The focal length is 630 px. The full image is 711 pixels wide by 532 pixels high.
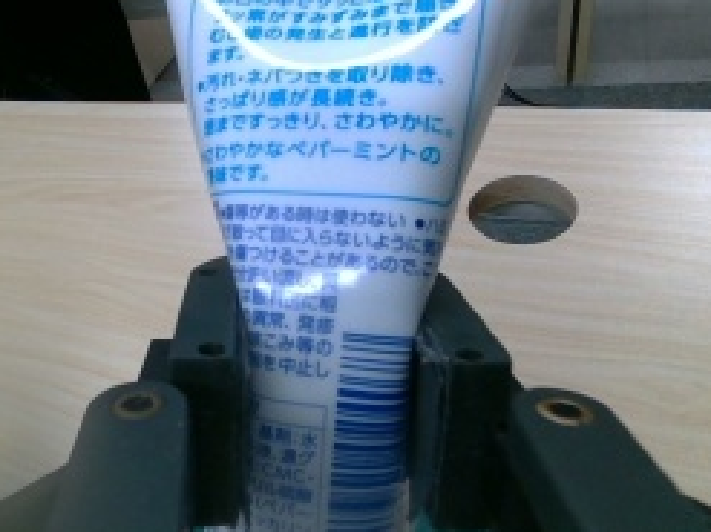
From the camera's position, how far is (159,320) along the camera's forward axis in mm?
309

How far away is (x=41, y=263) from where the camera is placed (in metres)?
0.358

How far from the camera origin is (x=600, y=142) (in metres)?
0.346

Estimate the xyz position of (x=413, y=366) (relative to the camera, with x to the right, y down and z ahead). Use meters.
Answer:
(0.007, 0.013, 0.084)

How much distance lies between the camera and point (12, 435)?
274mm

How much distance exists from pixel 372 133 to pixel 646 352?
22.3cm

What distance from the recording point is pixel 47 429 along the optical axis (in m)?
0.273

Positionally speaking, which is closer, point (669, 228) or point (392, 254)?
point (392, 254)

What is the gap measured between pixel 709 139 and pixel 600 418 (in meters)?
0.310

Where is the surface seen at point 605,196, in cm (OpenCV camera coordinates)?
(11.7, -3.3, 31.9)

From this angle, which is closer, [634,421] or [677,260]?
[634,421]

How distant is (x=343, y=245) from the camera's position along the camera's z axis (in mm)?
74

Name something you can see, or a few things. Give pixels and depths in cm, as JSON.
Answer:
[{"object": "tube", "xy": [326, 217], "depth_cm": 7.3}]

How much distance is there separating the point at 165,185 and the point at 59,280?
0.091 metres

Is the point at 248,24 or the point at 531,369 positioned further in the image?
the point at 531,369

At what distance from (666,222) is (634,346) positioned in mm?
71

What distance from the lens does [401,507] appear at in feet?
0.287

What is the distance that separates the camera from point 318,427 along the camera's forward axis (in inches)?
3.17
